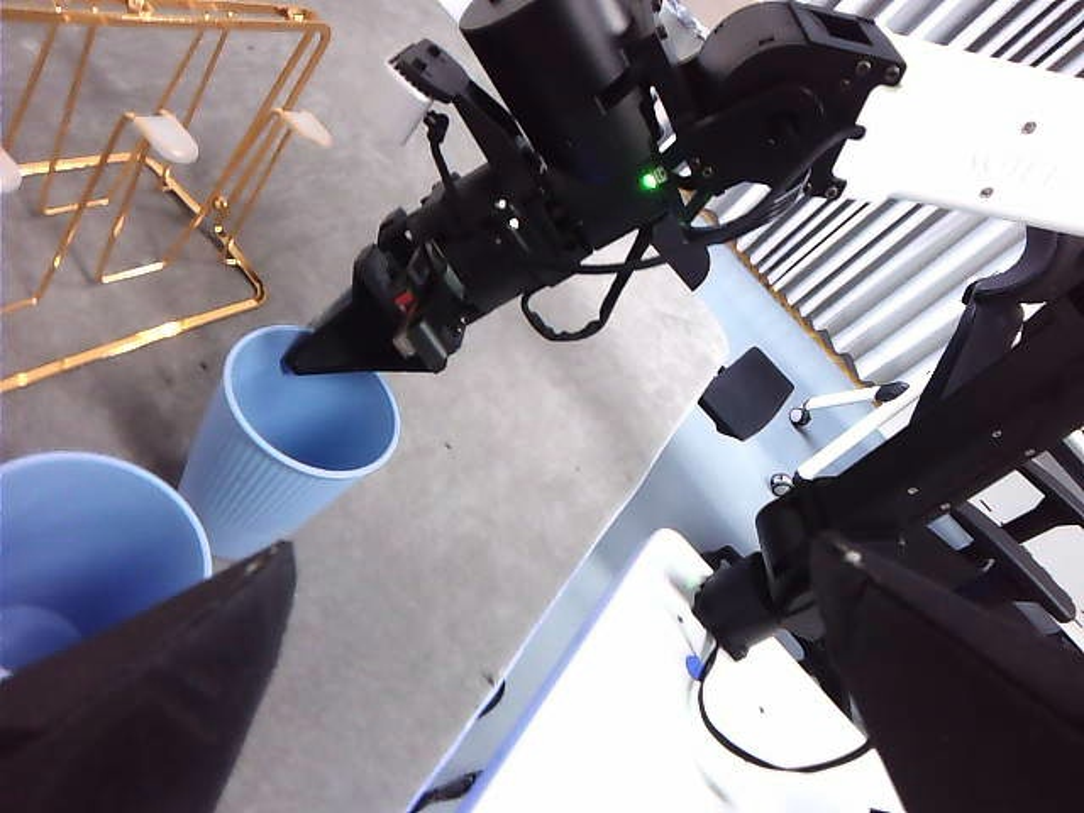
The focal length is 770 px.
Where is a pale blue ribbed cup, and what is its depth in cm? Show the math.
Position in the image: (283, 473)
Edge pixels: (223, 367), (328, 505)
Size in pixels = √((328 - 223)² + (505 - 367)²) = 173 px
True size ≈ 7.9 cm
Depth = focal length · true size / size in pixels = 770 · 7.9 / 173 = 35.2 cm
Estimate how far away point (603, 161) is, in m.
0.31
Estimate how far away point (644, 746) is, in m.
0.50
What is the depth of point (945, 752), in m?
0.10
